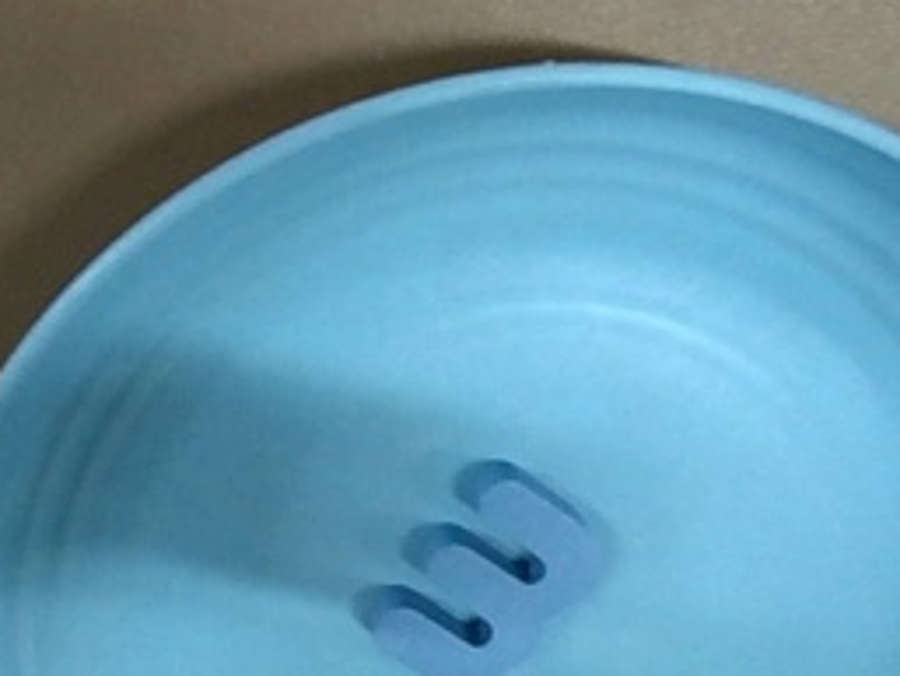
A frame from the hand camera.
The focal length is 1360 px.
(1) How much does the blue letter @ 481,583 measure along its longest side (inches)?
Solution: 1.5in.
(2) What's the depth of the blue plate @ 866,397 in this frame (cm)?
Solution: 21.7cm.
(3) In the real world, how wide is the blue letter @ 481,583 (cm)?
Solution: 2.6cm.
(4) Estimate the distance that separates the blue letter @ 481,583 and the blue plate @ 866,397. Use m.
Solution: 0.069m.
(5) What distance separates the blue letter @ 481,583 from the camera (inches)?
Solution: 8.5in.
